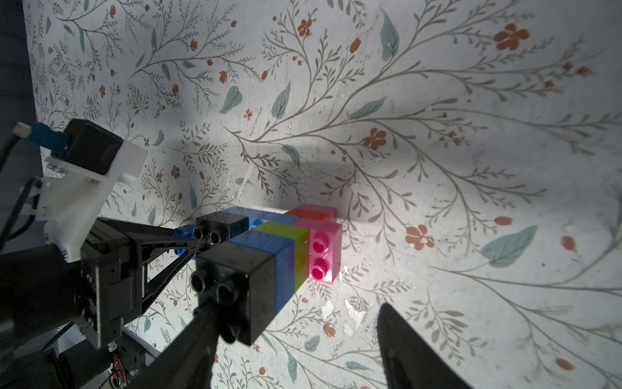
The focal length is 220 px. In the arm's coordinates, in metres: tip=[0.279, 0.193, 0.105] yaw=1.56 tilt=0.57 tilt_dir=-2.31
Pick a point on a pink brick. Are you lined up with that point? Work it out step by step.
Pink brick: at (325, 231)
Spot straight below the gripper: (334, 271)
Error right in the image ≈ -0.006 m
Error up in the image ≈ 0.024 m
Image right, in the arm's axes = (cos(yaw), sin(yaw)) = (cos(1.56), sin(1.56)) = (0.011, 1.000)
Image up, in the arm's axes = (-sin(yaw), cos(yaw)) = (-1.000, 0.011)
Move = error right × image right + error up × image up = -0.006 × (0.011, 1.000) + 0.024 × (-1.000, 0.011) = (-0.024, -0.006) m
New position = tip + move = (0.279, 0.193) + (-0.024, -0.006) = (0.255, 0.187) m
Length of the move = √((-0.024)² + (-0.006)²) = 0.025 m
Lined up (within 0.02 m)? 0.025 ≥ 0.02, so no
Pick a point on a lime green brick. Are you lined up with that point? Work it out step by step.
Lime green brick: at (294, 232)
Spot straight below the gripper: (334, 271)
Error right in the image ≈ -0.019 m
Error up in the image ≈ 0.025 m
Image right, in the arm's axes = (cos(yaw), sin(yaw)) = (cos(1.56), sin(1.56)) = (0.011, 1.000)
Image up, in the arm's axes = (-sin(yaw), cos(yaw)) = (-1.000, 0.011)
Move = error right × image right + error up × image up = -0.019 × (0.011, 1.000) + 0.025 × (-1.000, 0.011) = (-0.025, -0.019) m
New position = tip + move = (0.279, 0.193) + (-0.025, -0.019) = (0.254, 0.174) m
Length of the move = √((-0.025)² + (-0.019)²) = 0.031 m
Lined up (within 0.02 m)? 0.031 ≥ 0.02, so no
